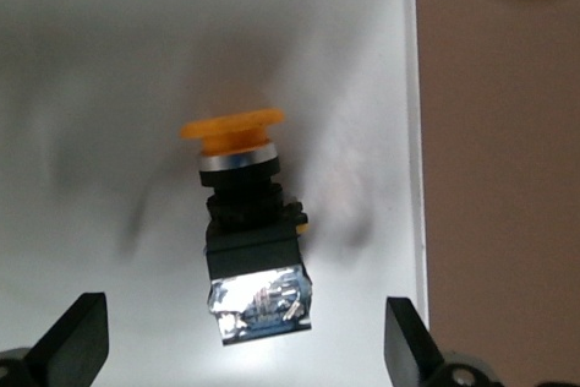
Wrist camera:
Pointing the fingers straight at the orange cap calls for a shift of 0 in left and 2 in up.
The approach-axis offset between the TCP and the orange cap is 1 in.
